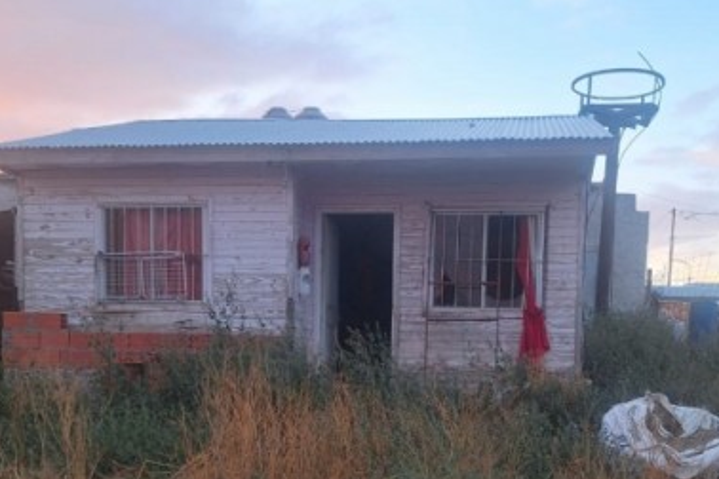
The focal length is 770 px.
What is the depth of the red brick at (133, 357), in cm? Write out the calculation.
Endpoints: (111, 353), (157, 355)
Real span ≈ 45.0 cm
Span in pixels = √((157 - 111)² + (355 - 353)²) = 46 px
Distance from the camera = focal length · real span / span in pixels = 770 · 45.0 / 46 = 753.3 cm
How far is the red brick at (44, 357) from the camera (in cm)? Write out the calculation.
Endpoints: (31, 359), (61, 358)
Real span ≈ 30.0 cm
Span in pixels = √((61 - 31)² + (359 - 358)²) = 30 px
Distance from the camera = focal length · real span / span in pixels = 770 · 30.0 / 30 = 770.0 cm
